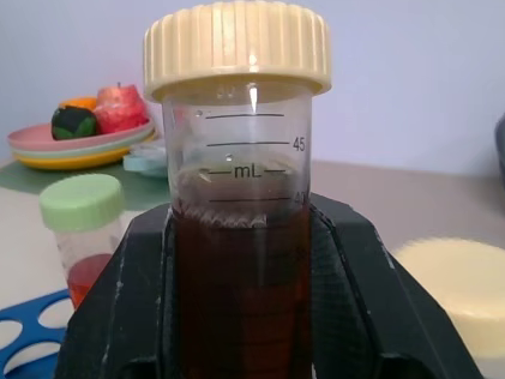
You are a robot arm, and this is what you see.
Question: Could you tell me the width of the light green cap at pixel [80, 202]? Report lengths in centimetres. Return JSON.
Answer: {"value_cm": 3}

Question: For this image, determine the depth of the light green cap at pixel [80, 202]. Report lengths in centimetres. Return JSON.
Answer: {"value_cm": 19}

